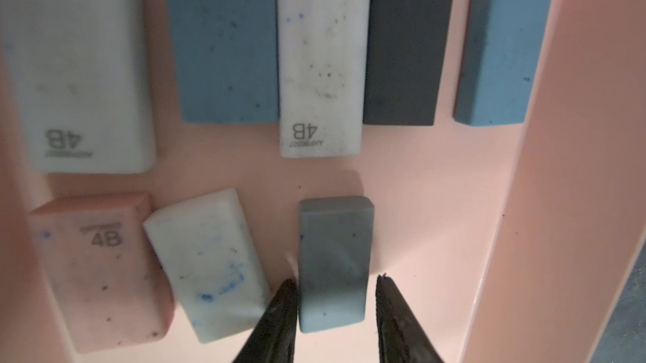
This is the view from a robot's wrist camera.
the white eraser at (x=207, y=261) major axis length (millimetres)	45
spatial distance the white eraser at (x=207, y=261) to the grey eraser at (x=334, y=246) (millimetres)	38
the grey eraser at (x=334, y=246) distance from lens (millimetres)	79
